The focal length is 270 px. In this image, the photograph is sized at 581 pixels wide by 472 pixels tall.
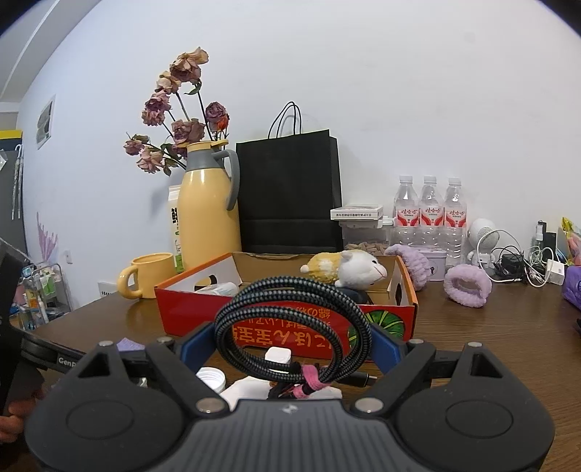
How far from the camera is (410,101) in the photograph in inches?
21.91

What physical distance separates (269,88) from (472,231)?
673 mm

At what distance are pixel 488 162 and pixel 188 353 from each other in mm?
754

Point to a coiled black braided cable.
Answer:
(291,291)

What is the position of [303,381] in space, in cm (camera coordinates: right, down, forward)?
(0.6, 6.1, 12.8)

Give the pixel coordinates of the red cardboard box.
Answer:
[189, 316]

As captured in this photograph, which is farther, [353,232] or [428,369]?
[353,232]

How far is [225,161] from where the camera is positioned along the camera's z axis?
2.097 feet

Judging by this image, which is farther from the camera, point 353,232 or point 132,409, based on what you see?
point 353,232

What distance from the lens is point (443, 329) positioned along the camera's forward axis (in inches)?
12.80

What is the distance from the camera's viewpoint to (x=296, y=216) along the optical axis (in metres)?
0.623

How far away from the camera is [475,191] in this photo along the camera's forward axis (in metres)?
0.556

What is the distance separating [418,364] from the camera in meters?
0.073

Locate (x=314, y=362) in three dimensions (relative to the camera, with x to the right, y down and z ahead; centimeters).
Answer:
(2.6, 11.0, 28.3)

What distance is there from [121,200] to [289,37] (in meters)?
0.908

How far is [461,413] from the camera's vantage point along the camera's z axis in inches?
1.78

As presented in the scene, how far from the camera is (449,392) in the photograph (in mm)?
54

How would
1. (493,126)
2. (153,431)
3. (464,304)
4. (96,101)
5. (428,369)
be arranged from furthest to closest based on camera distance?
(96,101)
(493,126)
(464,304)
(428,369)
(153,431)

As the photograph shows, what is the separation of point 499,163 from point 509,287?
33.0cm
